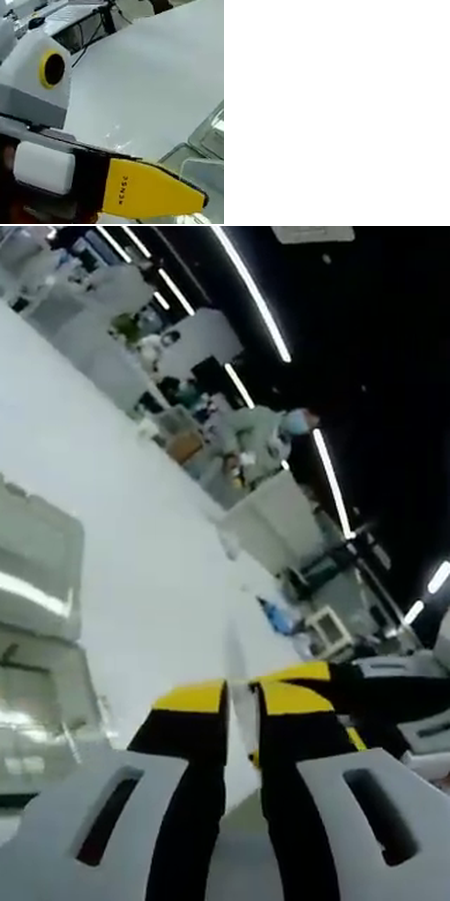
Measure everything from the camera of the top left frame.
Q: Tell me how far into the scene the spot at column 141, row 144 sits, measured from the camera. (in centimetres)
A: Close to 40.6 cm.
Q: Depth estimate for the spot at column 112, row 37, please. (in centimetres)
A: It's roughly 86.8 cm from the lens.
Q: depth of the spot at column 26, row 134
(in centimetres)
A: The depth is 12.6 cm.
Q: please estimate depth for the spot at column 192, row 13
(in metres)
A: 0.857 m or so.
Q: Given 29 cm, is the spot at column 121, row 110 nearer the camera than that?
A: no
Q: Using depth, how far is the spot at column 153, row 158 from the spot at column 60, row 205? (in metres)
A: Looks like 0.264 m.
